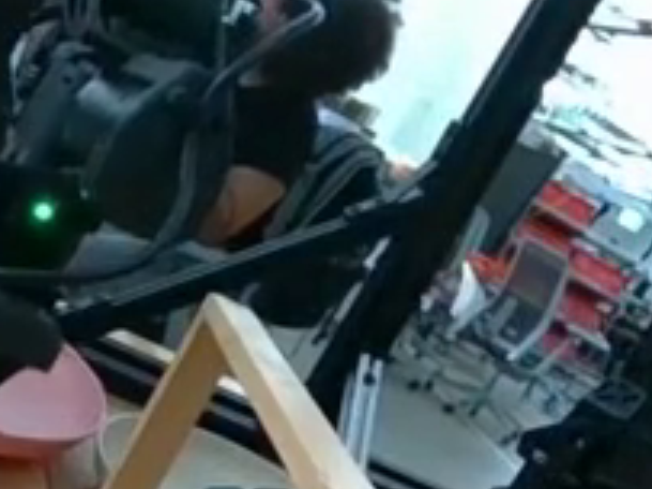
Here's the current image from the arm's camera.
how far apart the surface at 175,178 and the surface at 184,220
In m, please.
0.019 meters.
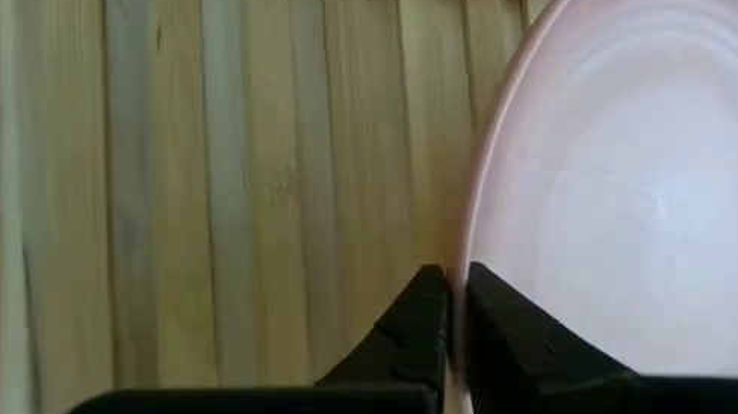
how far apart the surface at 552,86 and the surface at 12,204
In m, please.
0.142 meters.
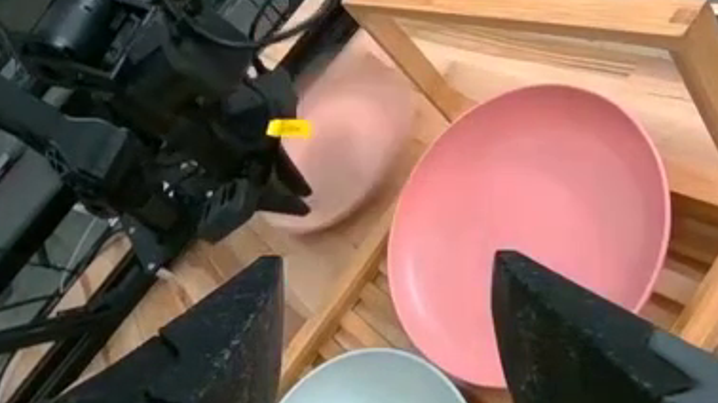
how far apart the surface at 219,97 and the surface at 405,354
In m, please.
0.224 meters.
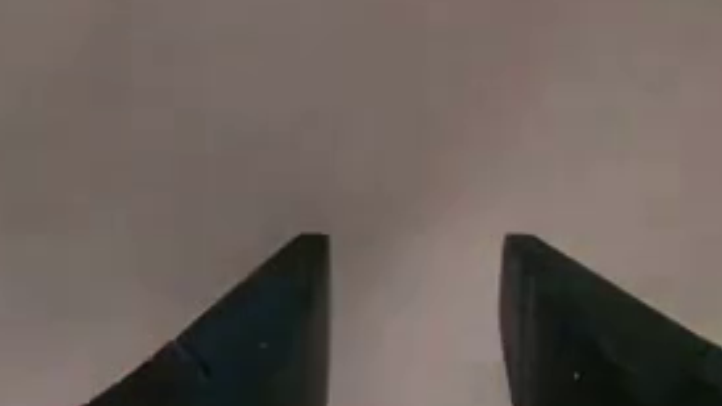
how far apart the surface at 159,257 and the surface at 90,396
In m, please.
0.025 meters.
